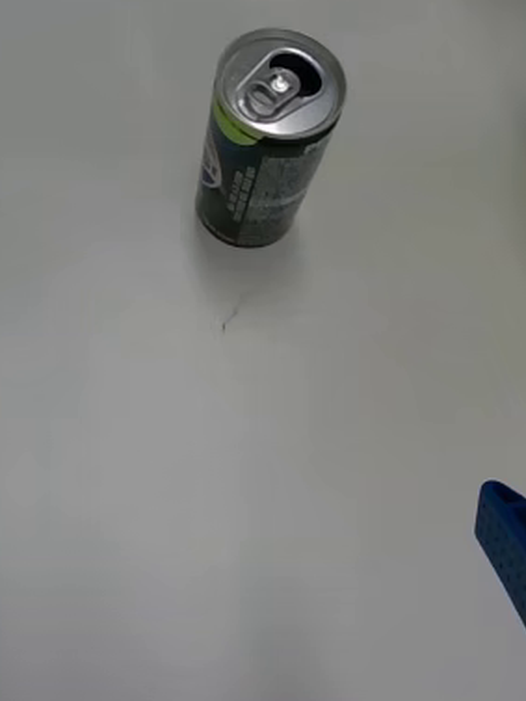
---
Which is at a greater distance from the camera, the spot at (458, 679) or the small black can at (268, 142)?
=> Comparing the small black can at (268, 142) and the spot at (458, 679), the more distant object is the spot at (458, 679).
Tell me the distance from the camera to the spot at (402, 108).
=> The spot at (402, 108) is at a depth of 41.0 centimetres.
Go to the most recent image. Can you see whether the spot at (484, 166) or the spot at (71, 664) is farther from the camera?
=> Out of the spot at (484, 166) and the spot at (71, 664), the one further from the camera is the spot at (484, 166).
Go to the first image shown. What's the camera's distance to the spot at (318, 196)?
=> The camera sees the spot at (318, 196) at a depth of 38.3 centimetres.
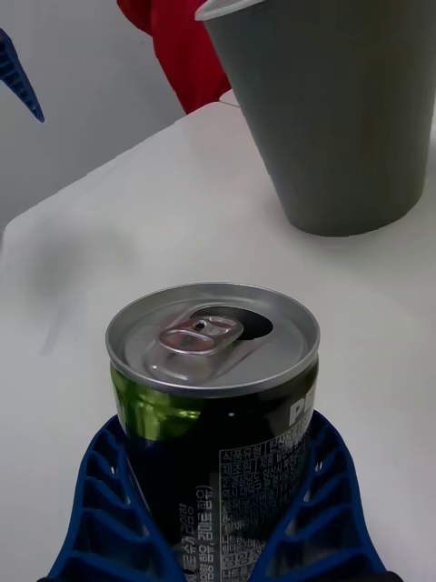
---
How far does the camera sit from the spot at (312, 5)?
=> Relative to the camera, the spot at (312, 5) sits at a depth of 22.9 centimetres.
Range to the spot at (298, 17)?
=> The depth of the spot at (298, 17) is 23.6 centimetres.
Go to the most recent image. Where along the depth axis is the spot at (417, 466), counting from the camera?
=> Along the camera's viewing axis, the spot at (417, 466) is 21.7 centimetres out.
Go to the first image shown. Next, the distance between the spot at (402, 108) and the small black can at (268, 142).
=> Between the spot at (402, 108) and the small black can at (268, 142), the distance is 16.2 centimetres.
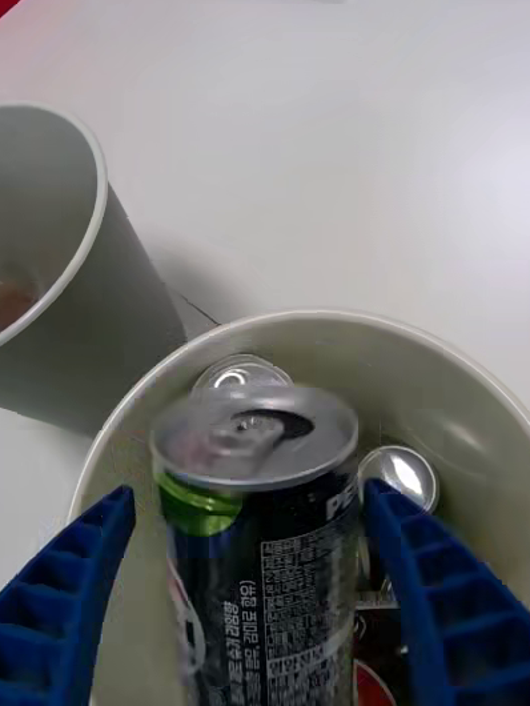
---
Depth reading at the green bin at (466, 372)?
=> The z-distance from the camera to the green bin at (466, 372) is 22.9 centimetres.
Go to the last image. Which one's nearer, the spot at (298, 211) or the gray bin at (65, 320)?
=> From the camera's viewpoint, the closer of the spot at (298, 211) and the gray bin at (65, 320) is the gray bin at (65, 320).
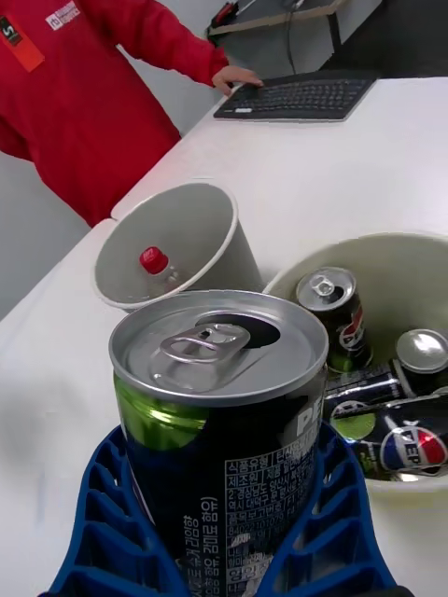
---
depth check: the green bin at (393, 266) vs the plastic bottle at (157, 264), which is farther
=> In this photo, of the green bin at (393, 266) and the plastic bottle at (157, 264), the more distant one is the plastic bottle.
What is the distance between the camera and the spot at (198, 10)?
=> From where the picture was taken, the spot at (198, 10) is about 147.2 centimetres away.
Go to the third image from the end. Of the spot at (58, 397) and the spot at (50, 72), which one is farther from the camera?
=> Between the spot at (50, 72) and the spot at (58, 397), the one lying at greater depth is the spot at (50, 72).
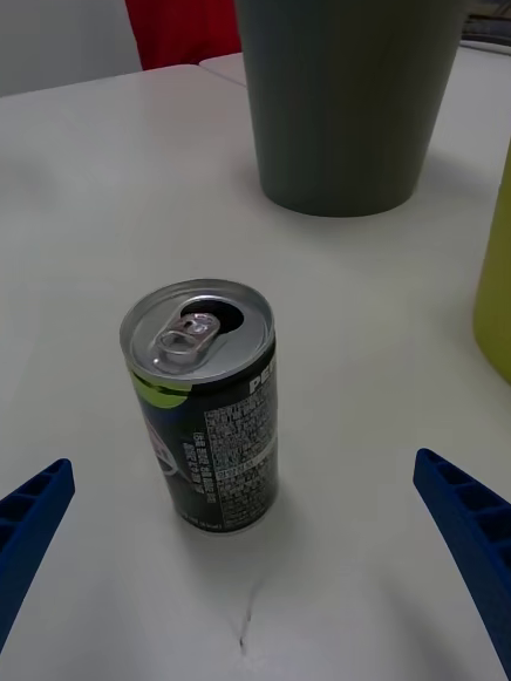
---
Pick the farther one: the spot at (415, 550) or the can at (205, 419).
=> Looking at the spot at (415, 550) and the can at (205, 419), the one further back is the spot at (415, 550).
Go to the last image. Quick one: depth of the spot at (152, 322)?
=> The spot at (152, 322) appears at a camera distance of 15.9 centimetres.
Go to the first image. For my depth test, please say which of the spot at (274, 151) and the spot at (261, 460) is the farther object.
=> As for the spot at (274, 151) and the spot at (261, 460), the farther away is the spot at (261, 460).
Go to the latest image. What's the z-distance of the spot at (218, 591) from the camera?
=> The spot at (218, 591) lies at roughly 18.5 centimetres from the camera.
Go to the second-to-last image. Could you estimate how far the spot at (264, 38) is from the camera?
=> The distance between the lens and the spot at (264, 38) is 154.6 centimetres.
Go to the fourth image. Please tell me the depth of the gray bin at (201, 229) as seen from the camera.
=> The depth of the gray bin at (201, 229) is 55.3 centimetres.
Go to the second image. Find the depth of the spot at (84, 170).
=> From the lens, the spot at (84, 170) is about 154.7 centimetres away.
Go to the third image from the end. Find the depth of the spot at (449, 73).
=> The distance from the camera to the spot at (449, 73) is 58.6 centimetres.
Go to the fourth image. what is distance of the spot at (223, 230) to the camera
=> The camera is separated from the spot at (223, 230) by 52.7 centimetres.
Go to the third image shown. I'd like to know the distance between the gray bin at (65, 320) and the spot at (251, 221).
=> The gray bin at (65, 320) and the spot at (251, 221) sit about 29.7 centimetres from each other.
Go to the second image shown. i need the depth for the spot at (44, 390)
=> The spot at (44, 390) appears at a camera distance of 38.0 centimetres.
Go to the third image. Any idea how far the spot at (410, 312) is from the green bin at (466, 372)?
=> Between the spot at (410, 312) and the green bin at (466, 372), the distance is 26.4 centimetres.
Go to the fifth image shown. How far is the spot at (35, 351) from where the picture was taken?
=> Relative to the camera, the spot at (35, 351) sits at a depth of 29.3 centimetres.
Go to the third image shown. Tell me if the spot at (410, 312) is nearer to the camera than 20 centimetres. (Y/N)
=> N.
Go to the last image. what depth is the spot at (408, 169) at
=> Measured from the camera, the spot at (408, 169) is 40.1 centimetres away.
